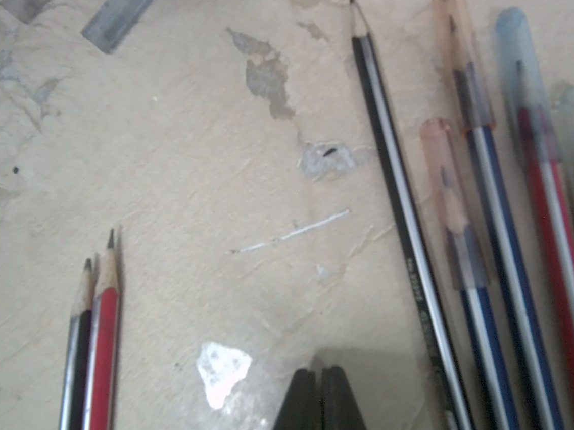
[request] For this image, is point (56, 199) less than 10 inches away from the camera? Answer yes or no.
[reply] yes
[request] What's the depth to point (276, 194)? No need to be exact.
[reply] 5 inches
[request] For my depth test, please say which of point (133, 147) and point (480, 182) is the farther object.
[reply] point (133, 147)
